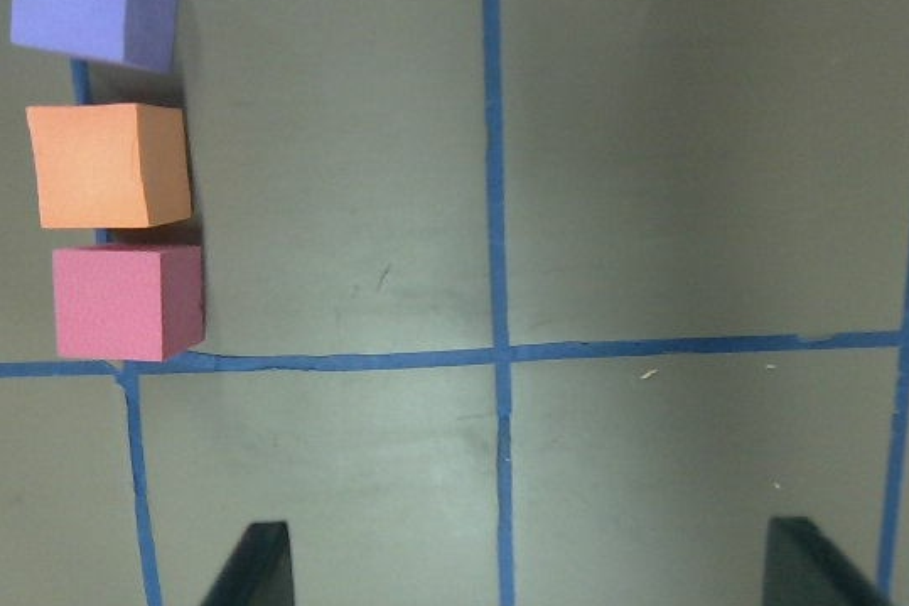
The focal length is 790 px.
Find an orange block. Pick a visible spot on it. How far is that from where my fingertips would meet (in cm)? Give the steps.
Where the fingertips would meet: pixel (527, 528), depth ≈ 15.9 cm
Orange block: pixel (110, 162), depth ≈ 40.9 cm
Ahead = object depth - fingertip depth = 40.9 - 15.9 = 25.0 cm
Right of the fingertips ≈ -19.8 cm
Down from the fingertips ≈ -12.9 cm
Total distance = √(ahead² + right² + down²) = √(25.0² + (-19.8)² + (-12.9)²) = 34.4 cm
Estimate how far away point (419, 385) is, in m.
0.49
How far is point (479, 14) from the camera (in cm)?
43.8
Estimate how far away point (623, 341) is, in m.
0.48
